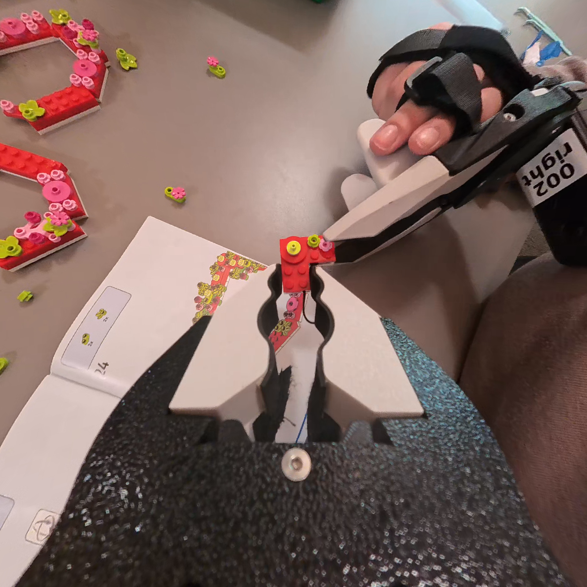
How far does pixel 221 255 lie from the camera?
194mm

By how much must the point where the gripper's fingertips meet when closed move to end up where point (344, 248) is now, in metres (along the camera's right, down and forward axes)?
(0.034, -0.015, 0.012)

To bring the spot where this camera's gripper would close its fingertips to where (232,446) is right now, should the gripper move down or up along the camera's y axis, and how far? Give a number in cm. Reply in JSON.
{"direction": "down", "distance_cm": 4.8}

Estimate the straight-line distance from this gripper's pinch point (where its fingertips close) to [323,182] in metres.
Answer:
0.118

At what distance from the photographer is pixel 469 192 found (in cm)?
16.7

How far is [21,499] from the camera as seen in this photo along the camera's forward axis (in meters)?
0.139

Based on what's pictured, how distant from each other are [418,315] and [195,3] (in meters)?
0.368

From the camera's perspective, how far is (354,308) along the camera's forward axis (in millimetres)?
100

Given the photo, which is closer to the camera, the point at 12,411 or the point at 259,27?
the point at 12,411

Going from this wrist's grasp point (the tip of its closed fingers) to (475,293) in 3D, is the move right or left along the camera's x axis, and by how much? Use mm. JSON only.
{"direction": "right", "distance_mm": 173}

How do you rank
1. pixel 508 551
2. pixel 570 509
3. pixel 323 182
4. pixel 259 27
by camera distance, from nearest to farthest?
1. pixel 508 551
2. pixel 570 509
3. pixel 323 182
4. pixel 259 27

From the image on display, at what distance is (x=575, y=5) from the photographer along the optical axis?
44.4cm

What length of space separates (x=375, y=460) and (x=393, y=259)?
0.201m

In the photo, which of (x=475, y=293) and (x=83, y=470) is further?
(x=475, y=293)

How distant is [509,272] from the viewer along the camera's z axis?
247 millimetres

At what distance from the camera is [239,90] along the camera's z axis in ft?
0.758

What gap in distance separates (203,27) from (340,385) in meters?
0.344

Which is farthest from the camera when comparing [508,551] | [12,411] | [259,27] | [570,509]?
[259,27]

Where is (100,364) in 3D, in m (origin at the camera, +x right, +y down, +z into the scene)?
(-0.124, 0.046, 0.158)

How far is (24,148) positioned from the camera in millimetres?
182

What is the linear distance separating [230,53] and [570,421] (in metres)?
0.381

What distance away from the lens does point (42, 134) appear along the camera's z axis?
0.187 meters

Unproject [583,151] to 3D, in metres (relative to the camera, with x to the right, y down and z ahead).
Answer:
(0.167, -0.082, 0.141)

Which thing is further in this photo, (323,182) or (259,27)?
(259,27)

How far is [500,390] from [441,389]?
0.148m

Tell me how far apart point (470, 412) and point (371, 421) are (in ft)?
0.085

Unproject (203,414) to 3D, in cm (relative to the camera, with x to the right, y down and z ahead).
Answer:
(-2.3, 3.1, 6.3)
